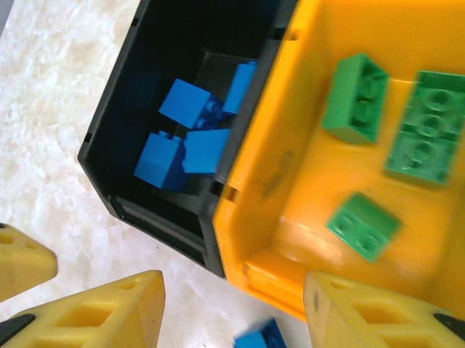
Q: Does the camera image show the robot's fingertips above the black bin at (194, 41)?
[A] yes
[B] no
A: B
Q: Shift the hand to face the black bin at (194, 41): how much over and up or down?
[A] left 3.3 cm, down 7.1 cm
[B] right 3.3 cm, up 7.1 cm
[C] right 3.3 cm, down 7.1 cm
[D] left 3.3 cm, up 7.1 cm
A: D
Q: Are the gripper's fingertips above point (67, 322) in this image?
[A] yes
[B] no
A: A
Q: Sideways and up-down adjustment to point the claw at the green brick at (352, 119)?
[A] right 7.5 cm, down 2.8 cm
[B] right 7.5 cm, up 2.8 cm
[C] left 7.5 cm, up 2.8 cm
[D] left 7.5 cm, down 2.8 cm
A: B
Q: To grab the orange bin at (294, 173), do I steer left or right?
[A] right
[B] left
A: A
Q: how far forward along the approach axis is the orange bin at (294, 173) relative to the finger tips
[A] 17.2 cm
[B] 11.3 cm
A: B
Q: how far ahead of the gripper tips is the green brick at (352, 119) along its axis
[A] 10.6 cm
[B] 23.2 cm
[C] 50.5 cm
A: A
